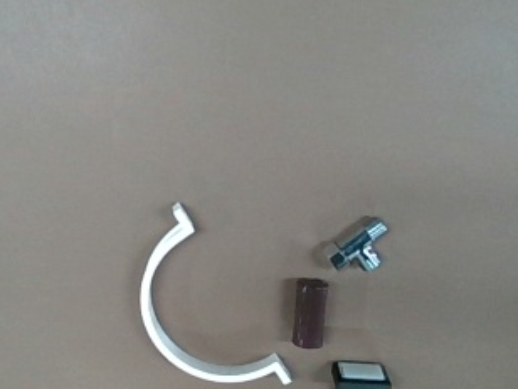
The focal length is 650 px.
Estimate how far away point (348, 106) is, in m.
0.581
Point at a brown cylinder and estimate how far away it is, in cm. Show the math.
Pixel: (311, 290)
Opposite edges: (307, 348), (312, 279)
Size in pixels = √((312 - 307)² + (348 - 279)²) = 69 px
Real size ≈ 6.5 cm
Depth = focal length × real size / size in pixels = 650 × 6.5 / 69 = 61.2 cm
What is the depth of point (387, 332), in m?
0.626
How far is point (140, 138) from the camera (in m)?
0.597
